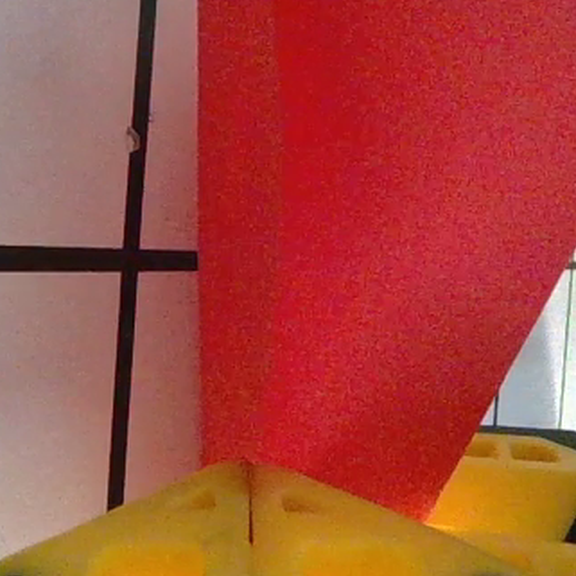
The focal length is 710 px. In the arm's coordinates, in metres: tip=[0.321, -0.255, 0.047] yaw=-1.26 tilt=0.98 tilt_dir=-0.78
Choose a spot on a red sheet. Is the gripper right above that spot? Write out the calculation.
Red sheet: pixel (379, 205)
Going straight down, the gripper lands at: (61, 442)
Gap right in the picture ≈ 0.039 m
Gap up in the picture ≈ 0.039 m
Picture right, in the arm's axes = (cos(yaw), sin(yaw)) = (cos(-1.26), sin(-1.26)) = (0.306, -0.952)
Picture up, in the arm's axes = (-sin(yaw), cos(yaw)) = (0.952, 0.306)
Move = gap right × picture right + gap up × picture up = 0.039 × (0.306, -0.952) + 0.039 × (0.952, 0.306) = (0.049, -0.025) m
Target = tip + move = (0.321, -0.255) + (0.049, -0.025) = (0.370, -0.280) m
Distance to move = √(0.049² + (-0.025)²) = 0.055 m
Lined up (within 0.02 m)? 0.055 ≥ 0.02, so no
